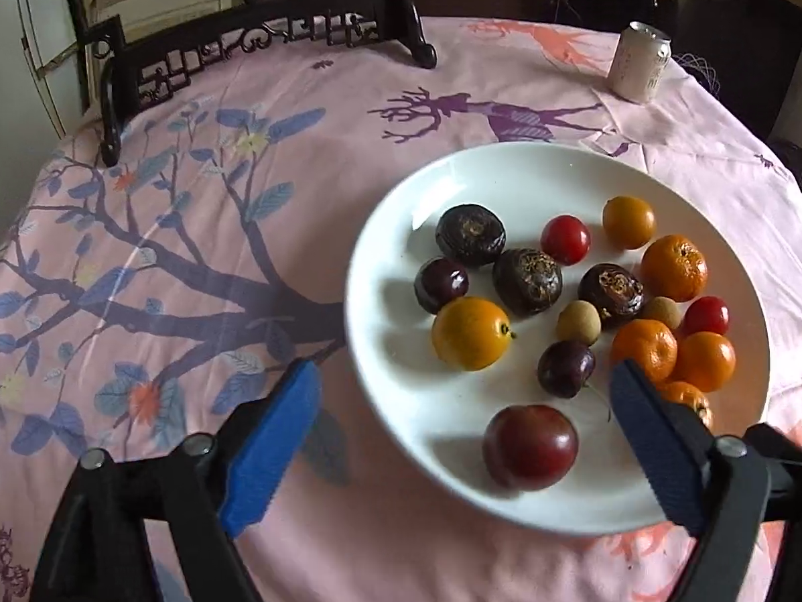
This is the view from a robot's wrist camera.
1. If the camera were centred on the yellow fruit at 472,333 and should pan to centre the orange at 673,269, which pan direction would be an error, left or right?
left
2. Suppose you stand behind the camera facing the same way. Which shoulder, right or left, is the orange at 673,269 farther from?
left
